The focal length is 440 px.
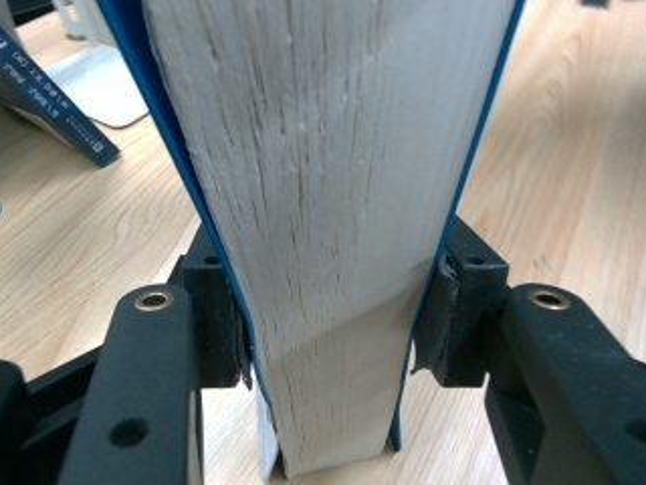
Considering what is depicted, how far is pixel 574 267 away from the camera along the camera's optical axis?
0.20 m

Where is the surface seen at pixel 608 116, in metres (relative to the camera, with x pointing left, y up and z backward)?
(-0.174, 0.077, -0.278)

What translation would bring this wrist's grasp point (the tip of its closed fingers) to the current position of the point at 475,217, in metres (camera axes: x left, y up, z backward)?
(-0.072, 0.014, -0.110)

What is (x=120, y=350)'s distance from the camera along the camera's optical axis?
0.06 metres

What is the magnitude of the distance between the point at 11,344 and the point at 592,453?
207 millimetres

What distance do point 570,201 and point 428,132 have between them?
0.655 feet

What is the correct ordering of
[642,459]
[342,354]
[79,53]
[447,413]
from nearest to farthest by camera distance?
[642,459] → [342,354] → [447,413] → [79,53]

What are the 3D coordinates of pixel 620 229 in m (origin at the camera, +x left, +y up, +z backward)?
(-0.140, 0.006, -0.214)

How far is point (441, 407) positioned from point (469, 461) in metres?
0.02

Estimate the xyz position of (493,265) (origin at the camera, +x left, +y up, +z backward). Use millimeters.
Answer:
(-30, -4, -81)

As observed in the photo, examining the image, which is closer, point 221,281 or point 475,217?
point 221,281

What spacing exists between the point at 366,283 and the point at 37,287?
0.18 meters

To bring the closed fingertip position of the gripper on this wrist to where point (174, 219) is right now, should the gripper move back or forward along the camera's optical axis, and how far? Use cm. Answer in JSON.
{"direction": "forward", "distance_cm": 11.5}

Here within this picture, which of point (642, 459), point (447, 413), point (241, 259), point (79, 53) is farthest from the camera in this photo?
point (79, 53)

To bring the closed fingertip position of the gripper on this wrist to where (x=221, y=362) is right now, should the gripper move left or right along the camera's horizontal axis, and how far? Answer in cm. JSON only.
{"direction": "left", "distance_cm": 2.2}

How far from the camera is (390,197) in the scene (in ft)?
0.22

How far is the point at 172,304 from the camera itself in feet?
0.24

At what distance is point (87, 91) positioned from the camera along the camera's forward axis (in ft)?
1.04

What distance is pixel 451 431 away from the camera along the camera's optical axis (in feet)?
0.50

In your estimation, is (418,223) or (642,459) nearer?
(642,459)

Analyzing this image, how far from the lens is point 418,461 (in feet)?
0.48

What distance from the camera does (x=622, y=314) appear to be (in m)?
0.18

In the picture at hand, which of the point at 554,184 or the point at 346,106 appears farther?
the point at 554,184

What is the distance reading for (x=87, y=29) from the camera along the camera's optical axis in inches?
14.40

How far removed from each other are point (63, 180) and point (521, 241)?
253mm

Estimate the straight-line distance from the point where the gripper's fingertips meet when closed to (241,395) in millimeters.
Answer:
81

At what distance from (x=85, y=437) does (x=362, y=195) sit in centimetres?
4.7
